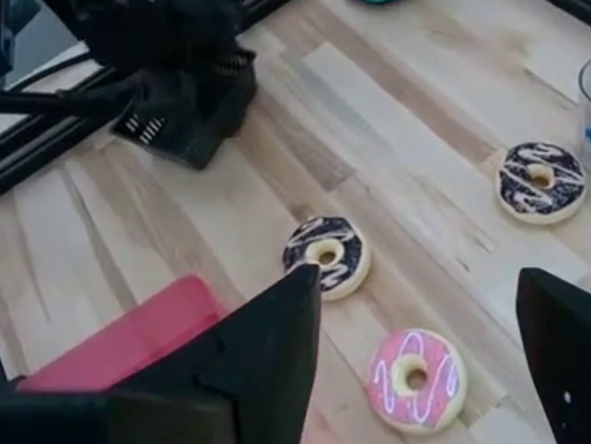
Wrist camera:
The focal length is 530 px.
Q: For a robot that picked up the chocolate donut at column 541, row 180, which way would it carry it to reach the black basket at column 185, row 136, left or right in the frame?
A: left
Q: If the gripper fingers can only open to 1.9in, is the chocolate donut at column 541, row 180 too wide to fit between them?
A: yes
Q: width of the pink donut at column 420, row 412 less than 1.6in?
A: no
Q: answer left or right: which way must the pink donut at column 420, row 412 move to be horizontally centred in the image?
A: left
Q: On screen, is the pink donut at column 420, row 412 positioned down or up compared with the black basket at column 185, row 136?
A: down
